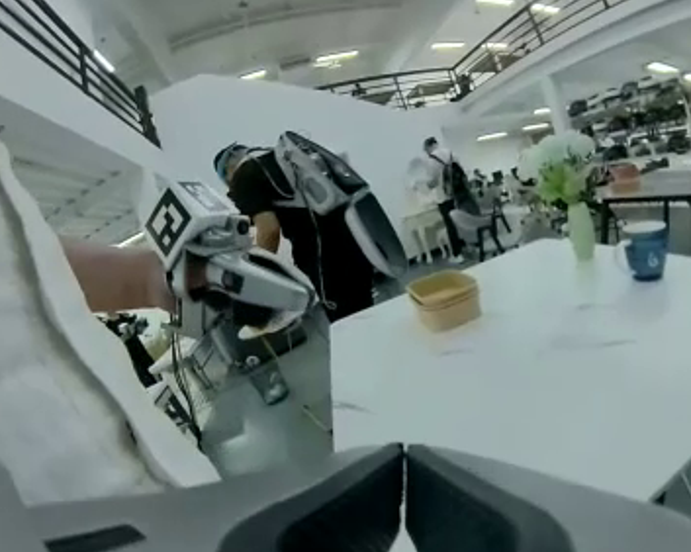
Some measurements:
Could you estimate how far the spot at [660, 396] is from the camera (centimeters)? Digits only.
16.6
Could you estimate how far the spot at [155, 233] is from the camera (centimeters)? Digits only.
28.9
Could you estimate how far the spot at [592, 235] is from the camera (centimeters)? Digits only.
50.5
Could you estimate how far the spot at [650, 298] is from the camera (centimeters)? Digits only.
29.6
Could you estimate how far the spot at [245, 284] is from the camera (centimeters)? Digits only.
28.4
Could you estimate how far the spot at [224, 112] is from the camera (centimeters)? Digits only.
367.3
